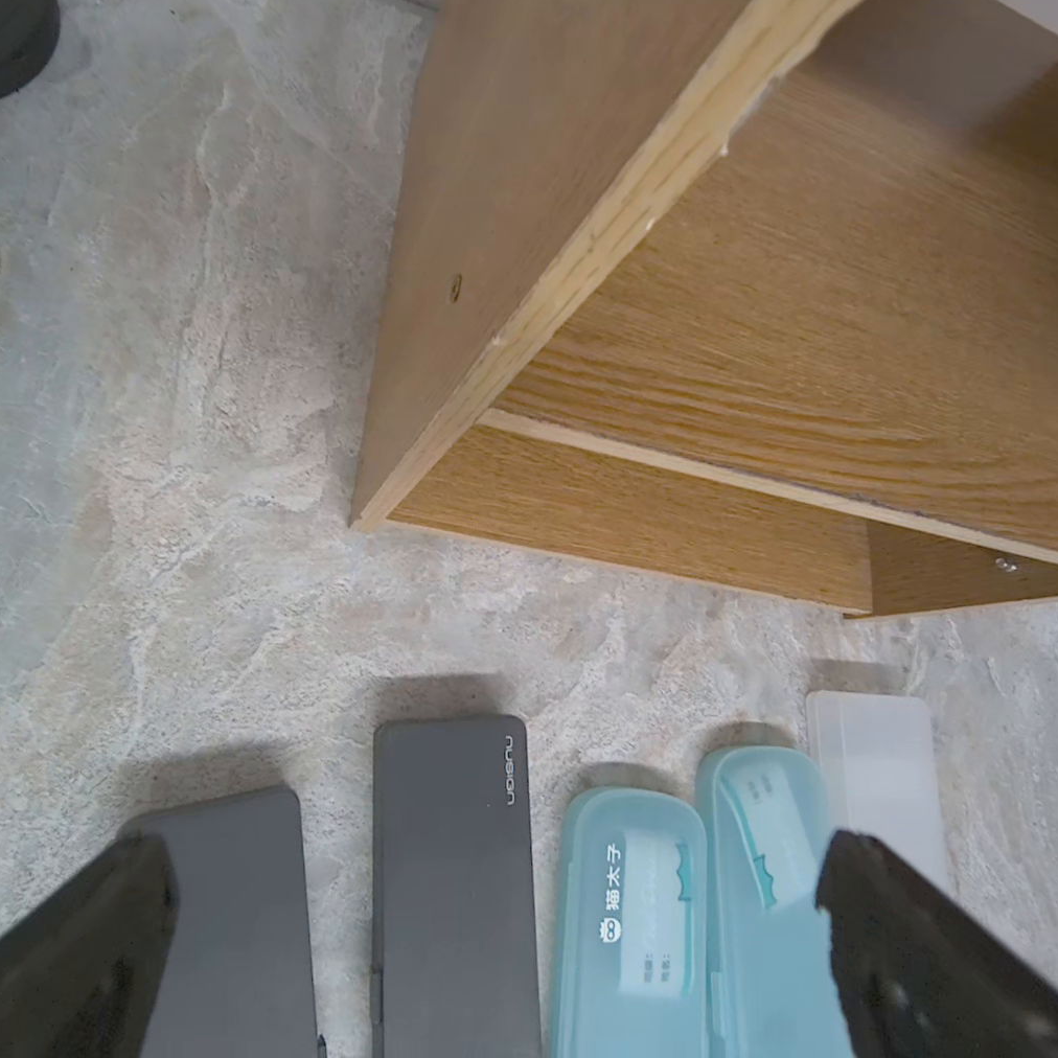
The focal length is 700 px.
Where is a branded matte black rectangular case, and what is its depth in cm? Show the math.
Location: (456, 890)
Edge pixels: (375, 890), (532, 886)
Span in the image = √((532 − 375)² + (890 − 886)²) = 157 px
True span ≈ 6.7 cm
Depth = focal length × true span / span in the image = 700 × 6.7 / 157 = 29.9 cm
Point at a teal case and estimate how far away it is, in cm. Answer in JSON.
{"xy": [629, 907], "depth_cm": 32.5}
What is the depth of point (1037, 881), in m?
0.435
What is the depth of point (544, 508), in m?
0.354
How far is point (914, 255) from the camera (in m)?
0.267
